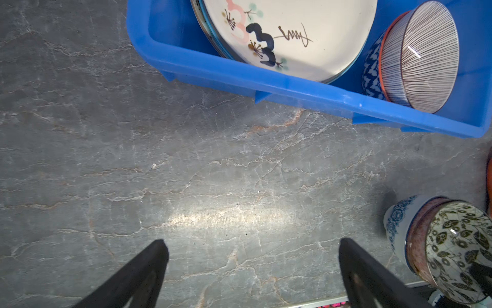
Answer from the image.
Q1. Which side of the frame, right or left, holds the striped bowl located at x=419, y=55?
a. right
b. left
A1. a.

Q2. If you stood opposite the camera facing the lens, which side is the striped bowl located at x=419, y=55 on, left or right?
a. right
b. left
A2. b.

